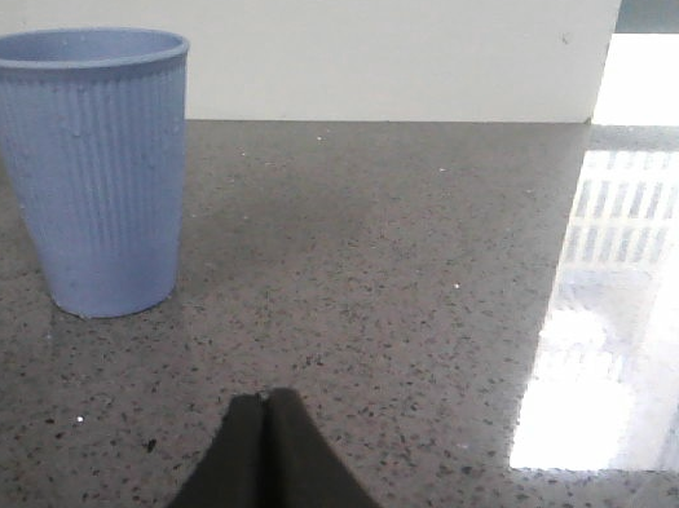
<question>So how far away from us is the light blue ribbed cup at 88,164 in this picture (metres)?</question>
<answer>Approx. 0.231 m.</answer>
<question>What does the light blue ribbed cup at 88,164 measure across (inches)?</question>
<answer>Approx. 2.7 in.</answer>
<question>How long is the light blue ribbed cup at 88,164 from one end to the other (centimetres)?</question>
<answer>Approx. 12.5 cm.</answer>
